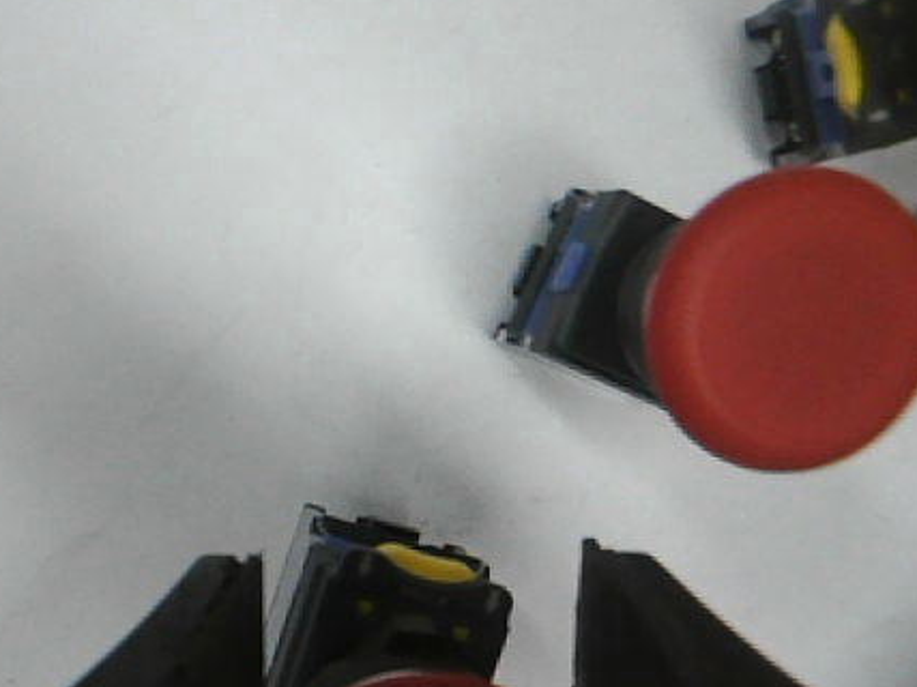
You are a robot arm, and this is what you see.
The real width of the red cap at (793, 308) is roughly 4 cm.
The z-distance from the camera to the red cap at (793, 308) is 13 cm.
